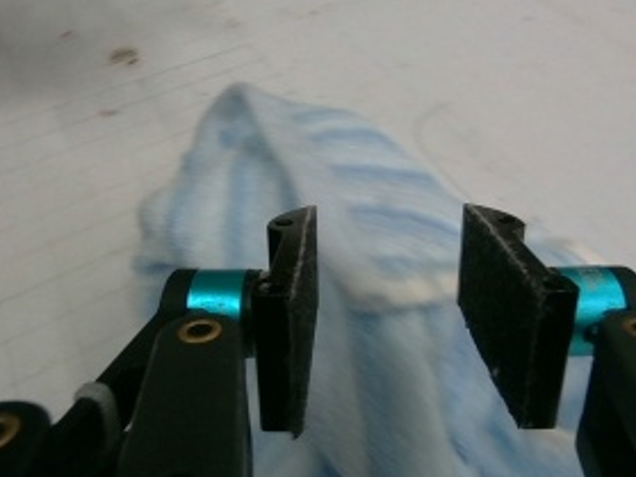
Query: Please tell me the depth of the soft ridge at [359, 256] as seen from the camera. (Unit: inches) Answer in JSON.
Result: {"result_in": 8.3}
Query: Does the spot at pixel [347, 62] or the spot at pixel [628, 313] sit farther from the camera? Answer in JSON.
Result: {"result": "spot at pixel [347, 62]"}
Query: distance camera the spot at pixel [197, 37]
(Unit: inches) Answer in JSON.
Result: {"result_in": 12.8}
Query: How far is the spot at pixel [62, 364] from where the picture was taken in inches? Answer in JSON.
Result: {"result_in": 7.5}
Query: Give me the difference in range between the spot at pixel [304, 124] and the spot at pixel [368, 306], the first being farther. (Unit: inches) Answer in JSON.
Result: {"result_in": 2.7}
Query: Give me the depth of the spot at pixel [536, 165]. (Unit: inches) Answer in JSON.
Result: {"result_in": 9.4}
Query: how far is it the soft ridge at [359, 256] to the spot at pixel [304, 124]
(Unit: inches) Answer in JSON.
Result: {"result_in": 3.6}
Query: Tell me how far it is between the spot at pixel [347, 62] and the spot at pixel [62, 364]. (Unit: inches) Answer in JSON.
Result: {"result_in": 8.7}
